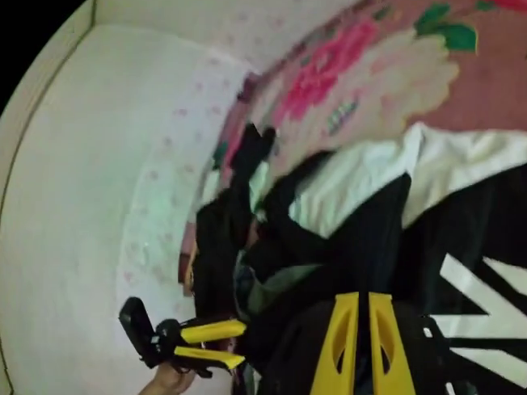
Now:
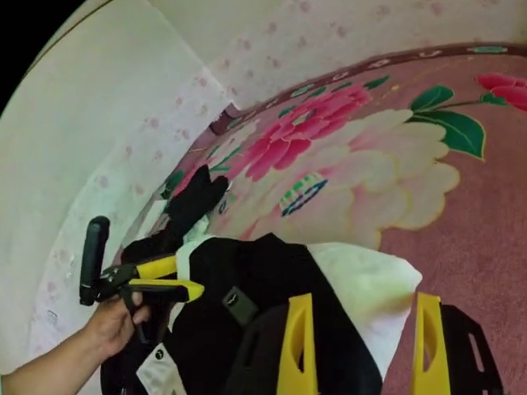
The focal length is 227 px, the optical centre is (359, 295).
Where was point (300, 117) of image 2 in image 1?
[321, 60]
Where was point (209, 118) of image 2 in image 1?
[234, 89]
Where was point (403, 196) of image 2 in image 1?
[418, 93]
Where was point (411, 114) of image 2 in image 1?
[416, 32]
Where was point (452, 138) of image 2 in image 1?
[451, 42]
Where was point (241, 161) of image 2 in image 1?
[281, 111]
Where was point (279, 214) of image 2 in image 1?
[326, 136]
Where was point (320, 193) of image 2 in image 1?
[355, 110]
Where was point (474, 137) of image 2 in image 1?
[468, 38]
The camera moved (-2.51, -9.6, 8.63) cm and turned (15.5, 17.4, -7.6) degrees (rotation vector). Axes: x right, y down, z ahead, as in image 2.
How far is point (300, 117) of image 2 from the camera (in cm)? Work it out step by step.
Same point in image 1: (321, 60)
Lens distortion: too large to triangulate
Depth ≈ 63.8 cm
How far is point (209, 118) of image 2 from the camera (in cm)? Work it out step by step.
Same point in image 1: (234, 89)
Lens distortion: too large to triangulate
Depth ≈ 114.0 cm
